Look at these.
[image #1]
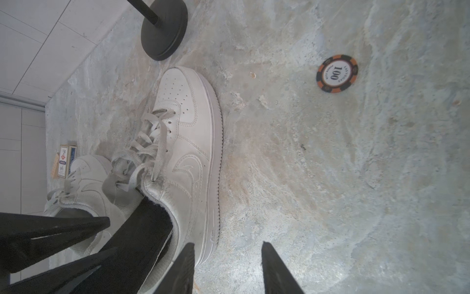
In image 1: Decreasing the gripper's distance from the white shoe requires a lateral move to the left.
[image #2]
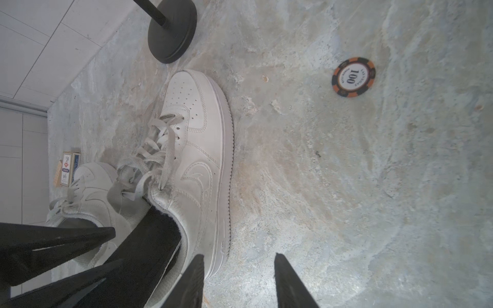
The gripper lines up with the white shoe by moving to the left.
